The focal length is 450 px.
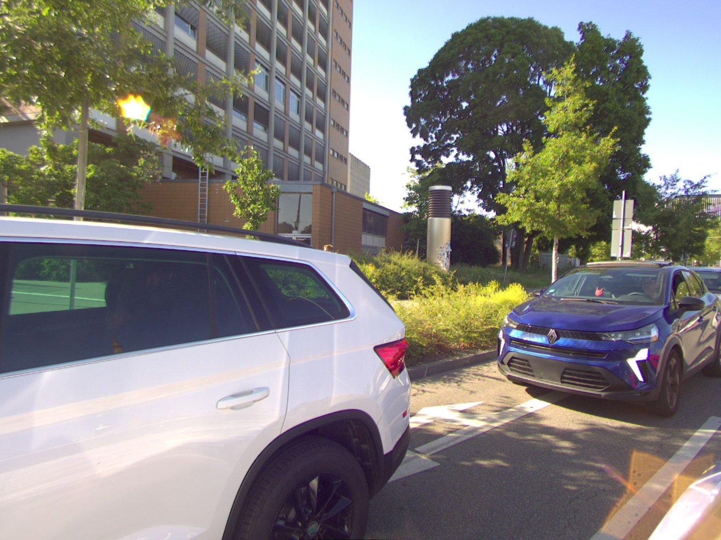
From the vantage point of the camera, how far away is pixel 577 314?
484 cm

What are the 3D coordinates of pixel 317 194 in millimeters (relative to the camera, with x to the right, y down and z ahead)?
(-2185, -3737, 22840)

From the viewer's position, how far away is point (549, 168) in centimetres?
1142

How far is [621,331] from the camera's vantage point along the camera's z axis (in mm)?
4595

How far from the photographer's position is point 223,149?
4.77m

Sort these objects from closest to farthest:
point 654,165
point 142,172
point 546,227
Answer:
point 546,227 < point 142,172 < point 654,165

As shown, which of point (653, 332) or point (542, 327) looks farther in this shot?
point (542, 327)

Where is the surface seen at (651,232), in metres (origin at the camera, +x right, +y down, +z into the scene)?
(12.53, -1.56, 19.74)

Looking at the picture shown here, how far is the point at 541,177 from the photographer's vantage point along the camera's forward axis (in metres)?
11.0

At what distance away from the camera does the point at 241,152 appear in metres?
4.95

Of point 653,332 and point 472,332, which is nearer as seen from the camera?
point 653,332

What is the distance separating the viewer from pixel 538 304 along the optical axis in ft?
17.6

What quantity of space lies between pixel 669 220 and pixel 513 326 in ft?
60.2

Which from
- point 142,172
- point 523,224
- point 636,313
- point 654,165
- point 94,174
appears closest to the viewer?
point 636,313

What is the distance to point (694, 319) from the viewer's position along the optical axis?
17.5 feet

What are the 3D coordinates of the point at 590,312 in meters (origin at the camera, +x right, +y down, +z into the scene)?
(2.41, 0.43, 4.80)

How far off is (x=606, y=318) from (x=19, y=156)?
27.8 m

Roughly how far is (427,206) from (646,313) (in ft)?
56.8

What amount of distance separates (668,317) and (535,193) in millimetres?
6919

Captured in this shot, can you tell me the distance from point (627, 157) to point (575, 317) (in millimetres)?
31122

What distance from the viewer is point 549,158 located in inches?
456

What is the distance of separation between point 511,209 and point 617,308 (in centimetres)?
648

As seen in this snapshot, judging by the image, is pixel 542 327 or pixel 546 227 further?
pixel 546 227
